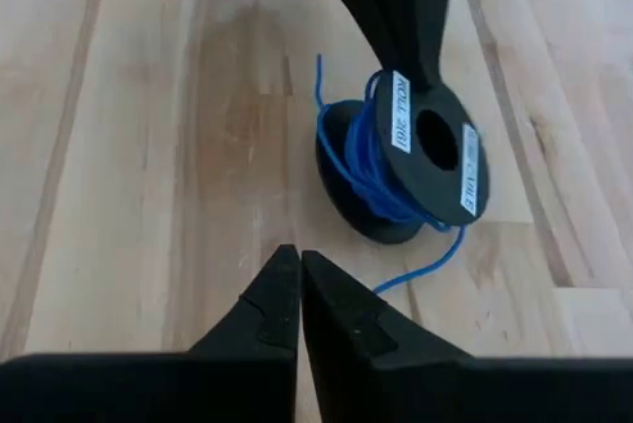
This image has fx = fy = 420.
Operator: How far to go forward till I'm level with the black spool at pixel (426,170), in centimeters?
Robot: 5.9 centimeters
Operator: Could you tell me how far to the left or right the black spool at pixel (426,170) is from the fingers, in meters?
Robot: 0.054 meters to the right
